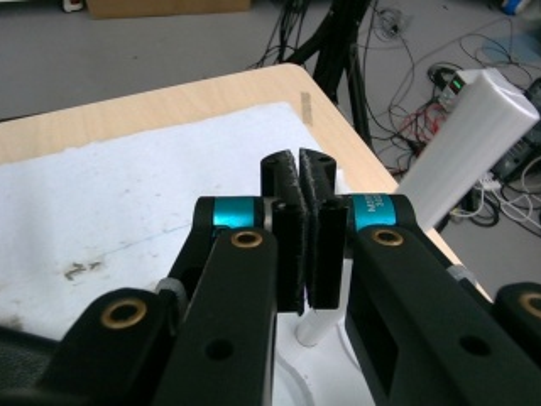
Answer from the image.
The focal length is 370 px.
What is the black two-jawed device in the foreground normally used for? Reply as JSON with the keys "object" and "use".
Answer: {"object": "robot gripper", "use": "grasping and holding objects"}
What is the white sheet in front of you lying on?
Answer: A light wooden table
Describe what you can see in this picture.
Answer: A black gripper with teal bands is held closed over a wooden table partly covered by a white sheet, with white cylindrical objects nearby and tangled cables on the grey floor beyond.
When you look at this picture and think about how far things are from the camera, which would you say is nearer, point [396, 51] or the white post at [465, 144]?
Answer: white post at [465, 144]
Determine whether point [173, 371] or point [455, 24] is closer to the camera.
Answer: point [173, 371]
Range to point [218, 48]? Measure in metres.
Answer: 1.56
